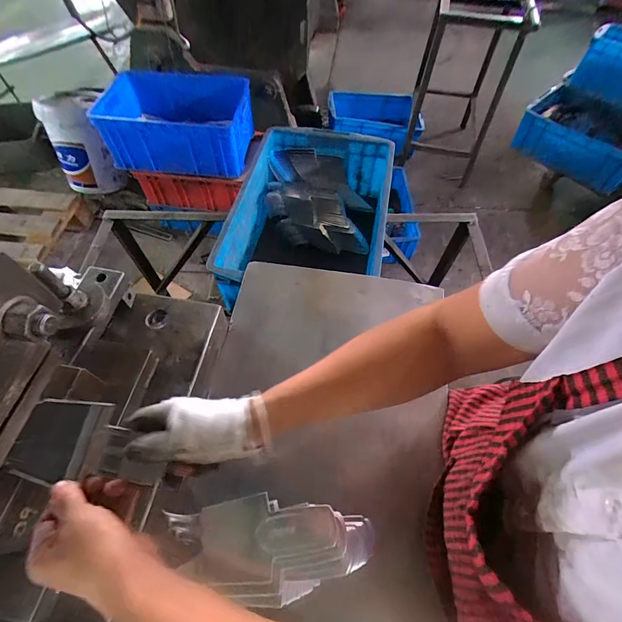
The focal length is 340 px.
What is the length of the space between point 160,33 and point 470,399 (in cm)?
159.0

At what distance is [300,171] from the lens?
847 millimetres

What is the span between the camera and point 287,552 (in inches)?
13.36

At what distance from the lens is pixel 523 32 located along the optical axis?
1.169m

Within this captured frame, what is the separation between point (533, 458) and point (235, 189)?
1.333 m

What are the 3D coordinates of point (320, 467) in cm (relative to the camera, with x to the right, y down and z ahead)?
(1.2, 20.7, 45.1)

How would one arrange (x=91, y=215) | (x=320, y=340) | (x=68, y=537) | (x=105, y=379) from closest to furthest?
1. (x=68, y=537)
2. (x=105, y=379)
3. (x=320, y=340)
4. (x=91, y=215)

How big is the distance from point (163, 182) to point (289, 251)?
0.820 meters

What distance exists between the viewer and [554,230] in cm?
161.4

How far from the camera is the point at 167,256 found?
1.556 m

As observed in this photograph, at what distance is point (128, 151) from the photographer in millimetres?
1287

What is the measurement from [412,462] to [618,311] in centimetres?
33.5

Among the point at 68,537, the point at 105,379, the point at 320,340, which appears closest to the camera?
the point at 68,537

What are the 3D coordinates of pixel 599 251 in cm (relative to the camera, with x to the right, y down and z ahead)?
(17.8, -3.7, 21.1)

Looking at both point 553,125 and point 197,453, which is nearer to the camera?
point 197,453

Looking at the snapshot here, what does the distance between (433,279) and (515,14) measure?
1121mm

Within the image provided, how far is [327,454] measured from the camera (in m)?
0.456

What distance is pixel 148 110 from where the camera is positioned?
4.900ft

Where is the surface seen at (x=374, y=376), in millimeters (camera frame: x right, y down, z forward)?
(58, 60, 309)

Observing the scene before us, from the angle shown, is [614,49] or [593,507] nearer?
[593,507]

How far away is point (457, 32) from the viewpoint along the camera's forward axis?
83.70 inches

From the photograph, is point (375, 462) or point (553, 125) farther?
point (553, 125)

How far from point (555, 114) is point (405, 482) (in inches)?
60.61
